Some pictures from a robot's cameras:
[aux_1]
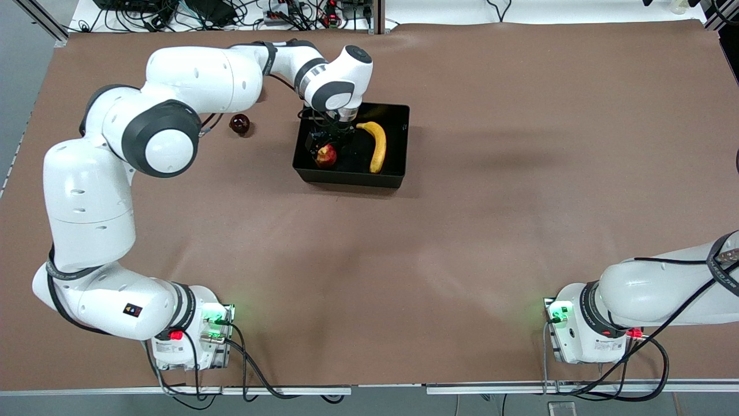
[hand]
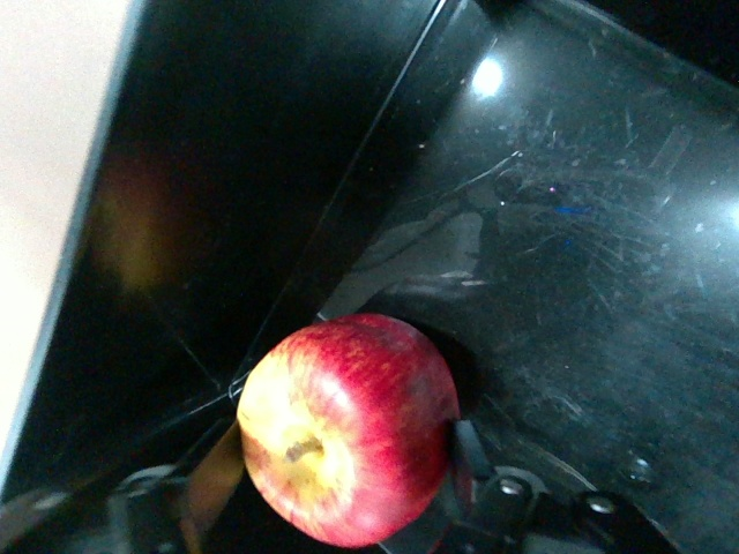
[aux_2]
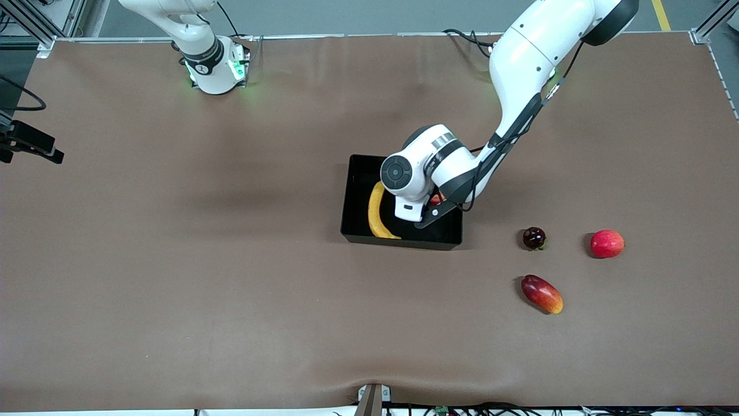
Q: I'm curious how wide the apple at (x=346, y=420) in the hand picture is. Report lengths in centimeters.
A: 7.5
